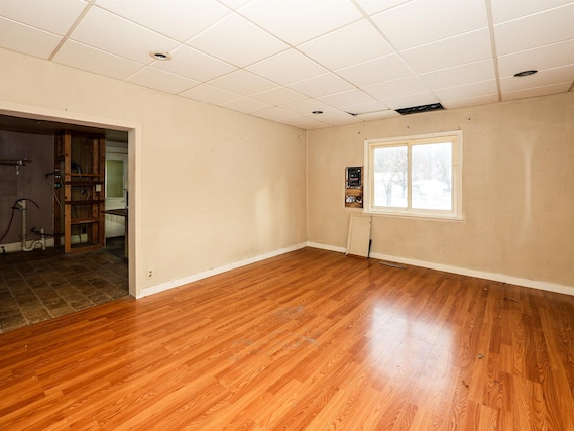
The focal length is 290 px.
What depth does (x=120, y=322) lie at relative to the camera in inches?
121

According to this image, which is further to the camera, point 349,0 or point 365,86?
point 365,86

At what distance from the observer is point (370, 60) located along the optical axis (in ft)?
9.93

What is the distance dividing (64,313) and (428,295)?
4.59m

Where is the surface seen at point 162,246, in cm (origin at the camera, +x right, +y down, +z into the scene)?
(-176, 44, 402)

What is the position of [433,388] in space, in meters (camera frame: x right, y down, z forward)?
(1.09, 1.29, 2.19)

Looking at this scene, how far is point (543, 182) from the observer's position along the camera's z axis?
4292 millimetres

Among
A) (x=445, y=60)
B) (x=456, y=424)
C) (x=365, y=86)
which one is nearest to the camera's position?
(x=456, y=424)

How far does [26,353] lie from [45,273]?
2.77 m

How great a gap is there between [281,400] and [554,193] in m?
4.69

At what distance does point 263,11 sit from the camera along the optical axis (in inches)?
85.1

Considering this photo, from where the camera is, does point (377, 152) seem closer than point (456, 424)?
No

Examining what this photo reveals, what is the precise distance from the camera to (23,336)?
8.89ft

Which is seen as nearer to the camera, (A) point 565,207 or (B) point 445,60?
(B) point 445,60

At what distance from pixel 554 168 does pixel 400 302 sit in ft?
9.66

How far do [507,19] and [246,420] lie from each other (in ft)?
11.5

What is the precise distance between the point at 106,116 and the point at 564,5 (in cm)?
433

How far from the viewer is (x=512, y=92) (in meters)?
4.06

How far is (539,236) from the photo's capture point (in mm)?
4350

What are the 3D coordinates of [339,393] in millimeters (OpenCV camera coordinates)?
(378, 1290, 2110)

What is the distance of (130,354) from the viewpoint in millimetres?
2496

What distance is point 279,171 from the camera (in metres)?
6.11

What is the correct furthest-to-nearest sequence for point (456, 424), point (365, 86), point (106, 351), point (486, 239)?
point (486, 239) > point (365, 86) > point (106, 351) > point (456, 424)
